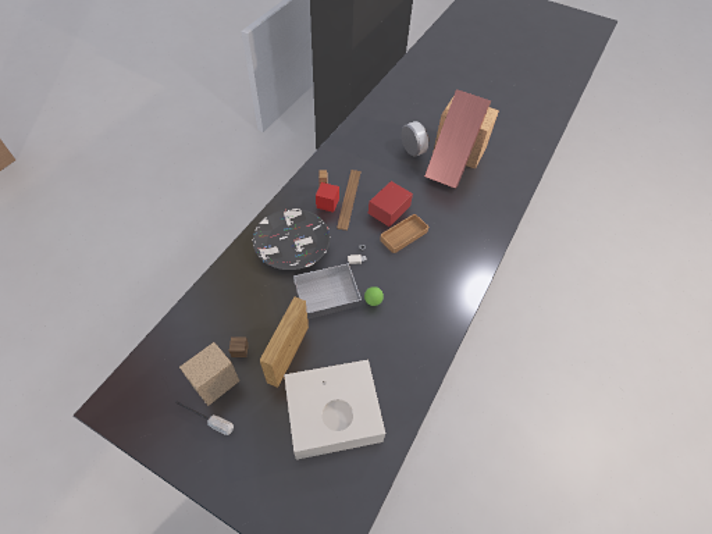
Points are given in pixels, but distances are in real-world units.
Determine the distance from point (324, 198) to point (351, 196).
Roughly 86 mm

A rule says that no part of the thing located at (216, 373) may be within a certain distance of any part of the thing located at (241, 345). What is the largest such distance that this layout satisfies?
Roughly 17 mm

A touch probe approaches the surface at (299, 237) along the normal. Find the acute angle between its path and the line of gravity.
Roughly 0 deg

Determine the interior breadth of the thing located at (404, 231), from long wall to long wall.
Roughly 48 mm

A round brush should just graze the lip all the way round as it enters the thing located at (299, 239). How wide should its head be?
Roughly 169 mm

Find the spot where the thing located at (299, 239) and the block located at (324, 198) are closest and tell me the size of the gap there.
Roughly 31 mm

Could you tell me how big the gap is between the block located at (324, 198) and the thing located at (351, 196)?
Roughly 12 mm

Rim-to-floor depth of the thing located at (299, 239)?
Roughly 14 mm

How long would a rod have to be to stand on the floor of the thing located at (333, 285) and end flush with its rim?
Roughly 24 mm

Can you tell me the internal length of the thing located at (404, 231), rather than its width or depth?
Roughly 105 mm

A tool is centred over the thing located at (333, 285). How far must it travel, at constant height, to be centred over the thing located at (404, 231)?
Roughly 240 mm

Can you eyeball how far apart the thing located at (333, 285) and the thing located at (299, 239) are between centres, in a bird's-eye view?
Roughly 160 mm

